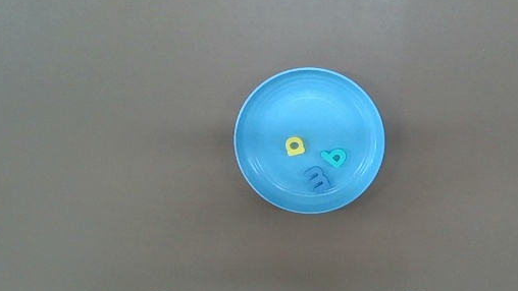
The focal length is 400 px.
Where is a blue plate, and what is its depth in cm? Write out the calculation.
Location: (309, 137)
Edge pixels: (256, 88), (361, 192)
Size in the image = sqrt((361 - 256)^2 + (192 - 88)^2) = 148 px
Physical size ≈ 19.6 cm
Depth = focal length * physical size / size in the image = 400 * 19.6 / 148 = 53.0 cm
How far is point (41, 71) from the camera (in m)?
0.521
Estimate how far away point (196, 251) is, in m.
0.586
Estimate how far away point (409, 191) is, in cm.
56.0
